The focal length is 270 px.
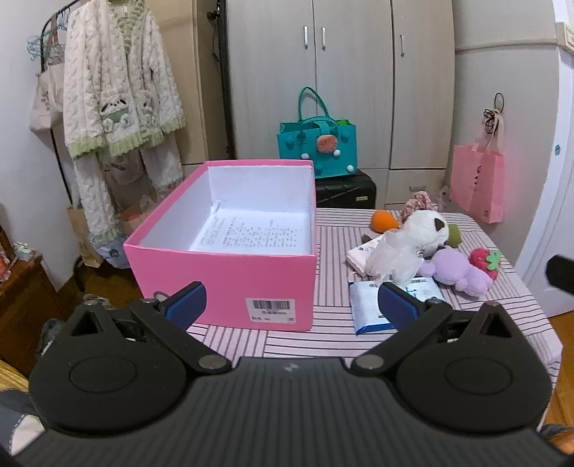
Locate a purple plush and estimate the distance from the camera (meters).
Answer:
[456,269], 0.314 meters

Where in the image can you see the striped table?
(333, 234)

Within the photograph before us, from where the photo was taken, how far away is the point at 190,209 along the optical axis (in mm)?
424

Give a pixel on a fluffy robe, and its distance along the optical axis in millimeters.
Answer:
[118,96], 705 millimeters

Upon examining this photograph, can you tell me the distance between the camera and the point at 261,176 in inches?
19.40

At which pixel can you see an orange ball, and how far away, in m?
(383, 220), 0.448 m

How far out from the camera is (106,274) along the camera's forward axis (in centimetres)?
131.4

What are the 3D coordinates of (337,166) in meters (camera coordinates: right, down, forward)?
(0.185, -0.211, 1.002)

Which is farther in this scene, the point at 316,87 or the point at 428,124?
the point at 428,124

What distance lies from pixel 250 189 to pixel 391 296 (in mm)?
418

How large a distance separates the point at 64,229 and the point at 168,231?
1270 millimetres

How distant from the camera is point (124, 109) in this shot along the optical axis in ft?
2.426

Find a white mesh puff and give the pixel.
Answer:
(393,257)

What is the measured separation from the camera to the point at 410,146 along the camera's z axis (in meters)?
1.149

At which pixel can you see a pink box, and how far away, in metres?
(229,272), 0.245 metres

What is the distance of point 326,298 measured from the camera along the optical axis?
0.333 meters

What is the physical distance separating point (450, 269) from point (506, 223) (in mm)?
751

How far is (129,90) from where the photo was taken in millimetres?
751

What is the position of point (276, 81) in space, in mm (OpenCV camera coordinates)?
(-50, -569, 985)

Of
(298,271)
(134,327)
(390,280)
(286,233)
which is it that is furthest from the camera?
(286,233)

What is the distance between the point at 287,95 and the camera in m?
1.016

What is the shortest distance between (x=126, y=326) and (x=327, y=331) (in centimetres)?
24.9

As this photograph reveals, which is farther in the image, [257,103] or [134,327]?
[257,103]
